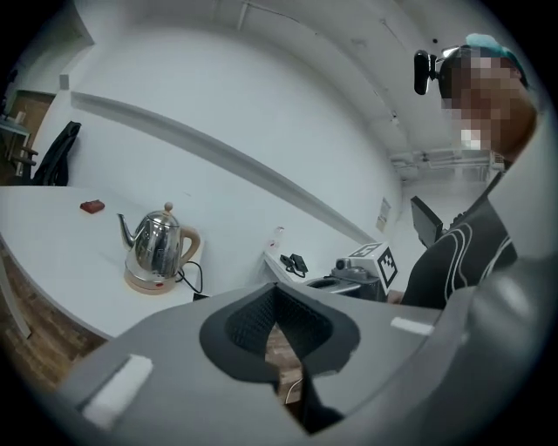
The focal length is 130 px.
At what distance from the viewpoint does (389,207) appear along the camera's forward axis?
208.1 cm

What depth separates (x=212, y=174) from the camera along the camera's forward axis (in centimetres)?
104.7

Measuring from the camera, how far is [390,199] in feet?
6.770

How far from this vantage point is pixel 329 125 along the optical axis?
1.290m

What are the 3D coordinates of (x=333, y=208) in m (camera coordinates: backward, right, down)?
(-1.459, 0.635, -0.151)

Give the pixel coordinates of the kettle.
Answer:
[156, 244]

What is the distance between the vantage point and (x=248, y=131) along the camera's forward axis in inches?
38.38

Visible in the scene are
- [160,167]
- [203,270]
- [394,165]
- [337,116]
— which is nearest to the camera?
[160,167]

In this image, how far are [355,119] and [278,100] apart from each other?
1231 millimetres

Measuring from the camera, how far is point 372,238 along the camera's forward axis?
76.32 inches

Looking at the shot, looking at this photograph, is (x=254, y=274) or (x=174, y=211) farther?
(x=254, y=274)

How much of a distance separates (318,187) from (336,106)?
1184 mm

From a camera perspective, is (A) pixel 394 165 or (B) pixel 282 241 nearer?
(B) pixel 282 241

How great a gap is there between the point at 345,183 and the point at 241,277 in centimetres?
163.1

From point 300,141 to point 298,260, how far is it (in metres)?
1.168

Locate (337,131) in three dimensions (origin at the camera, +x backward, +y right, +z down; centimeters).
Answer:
(-135.3, 72.7, -111.9)

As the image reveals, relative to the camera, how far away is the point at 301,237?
1.490 metres

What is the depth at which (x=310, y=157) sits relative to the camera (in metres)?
1.248
